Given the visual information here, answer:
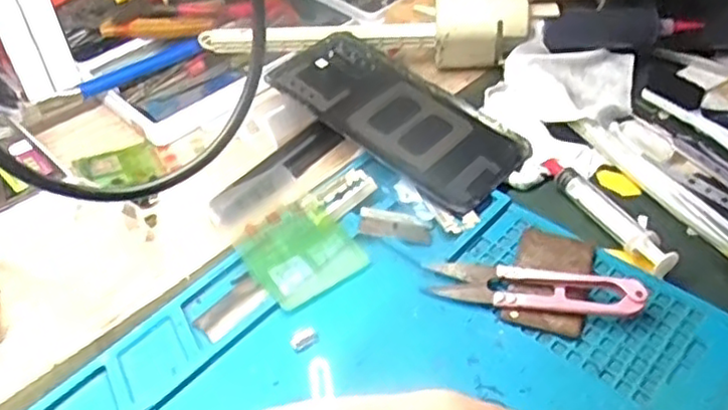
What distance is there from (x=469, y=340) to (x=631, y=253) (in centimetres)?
10.0

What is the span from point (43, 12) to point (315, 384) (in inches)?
11.99

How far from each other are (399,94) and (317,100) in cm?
5.3

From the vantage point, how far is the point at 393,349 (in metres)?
0.329

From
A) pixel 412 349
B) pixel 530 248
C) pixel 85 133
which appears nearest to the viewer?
pixel 412 349

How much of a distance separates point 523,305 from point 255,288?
0.132 m

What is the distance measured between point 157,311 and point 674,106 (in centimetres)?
31.9

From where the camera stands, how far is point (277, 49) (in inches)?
19.11

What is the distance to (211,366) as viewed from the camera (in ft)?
1.049

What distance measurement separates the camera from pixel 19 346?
342 mm

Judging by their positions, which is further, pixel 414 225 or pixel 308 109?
pixel 308 109

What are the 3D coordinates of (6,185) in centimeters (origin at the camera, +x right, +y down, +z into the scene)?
(-21.2, -1.2, 41.8)

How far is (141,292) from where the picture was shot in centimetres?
36.0

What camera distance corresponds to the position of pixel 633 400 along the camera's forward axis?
0.307 metres

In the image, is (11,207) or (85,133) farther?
(85,133)

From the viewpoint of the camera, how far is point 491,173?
1.324ft

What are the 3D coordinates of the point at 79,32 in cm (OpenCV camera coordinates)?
(-20.2, -12.3, 50.3)

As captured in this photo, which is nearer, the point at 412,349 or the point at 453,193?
the point at 412,349

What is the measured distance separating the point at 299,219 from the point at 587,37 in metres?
0.267

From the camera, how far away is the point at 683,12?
1.928 ft

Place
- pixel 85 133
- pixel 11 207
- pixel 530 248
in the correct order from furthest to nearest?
pixel 85 133 → pixel 11 207 → pixel 530 248

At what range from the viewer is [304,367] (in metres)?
0.323

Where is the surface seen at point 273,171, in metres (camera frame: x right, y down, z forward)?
(-0.052, -0.019, 0.404)
